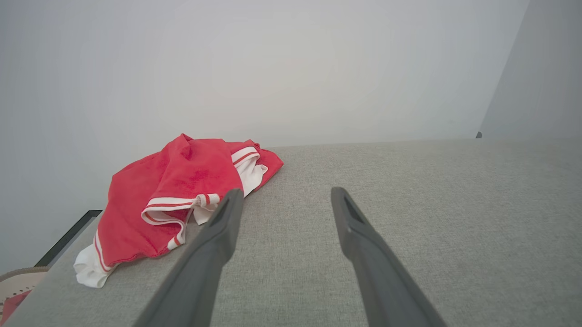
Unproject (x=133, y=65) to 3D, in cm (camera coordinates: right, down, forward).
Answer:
(-35.6, -21.0, 50.7)

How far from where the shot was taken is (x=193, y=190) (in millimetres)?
256

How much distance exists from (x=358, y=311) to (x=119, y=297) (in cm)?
22.2

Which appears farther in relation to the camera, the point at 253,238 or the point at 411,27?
the point at 411,27

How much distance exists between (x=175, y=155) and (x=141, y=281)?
5.54 inches

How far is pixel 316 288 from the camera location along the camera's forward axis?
7.80 inches

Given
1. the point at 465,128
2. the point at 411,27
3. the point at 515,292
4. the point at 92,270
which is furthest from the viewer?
the point at 465,128

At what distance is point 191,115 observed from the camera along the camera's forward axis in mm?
593

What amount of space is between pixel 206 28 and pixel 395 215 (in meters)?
0.509

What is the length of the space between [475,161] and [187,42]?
0.595m

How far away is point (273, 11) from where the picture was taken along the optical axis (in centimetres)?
46.3

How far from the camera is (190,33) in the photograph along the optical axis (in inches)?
18.97

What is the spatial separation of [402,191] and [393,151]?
109mm

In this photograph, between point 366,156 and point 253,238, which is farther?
point 366,156

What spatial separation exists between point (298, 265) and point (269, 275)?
0.094ft

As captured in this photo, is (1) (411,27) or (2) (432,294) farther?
(1) (411,27)

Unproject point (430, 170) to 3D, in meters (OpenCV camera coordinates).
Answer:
(0.207, 0.021, 0.322)

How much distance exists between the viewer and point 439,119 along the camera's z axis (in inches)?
24.54

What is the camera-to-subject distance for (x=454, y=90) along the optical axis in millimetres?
580

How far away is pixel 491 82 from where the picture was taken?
0.575 meters

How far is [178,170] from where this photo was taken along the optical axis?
262 mm

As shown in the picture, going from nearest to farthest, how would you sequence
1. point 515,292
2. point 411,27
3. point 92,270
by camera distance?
point 515,292
point 92,270
point 411,27

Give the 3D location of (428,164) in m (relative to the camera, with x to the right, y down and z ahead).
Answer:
(0.212, 0.012, 0.337)
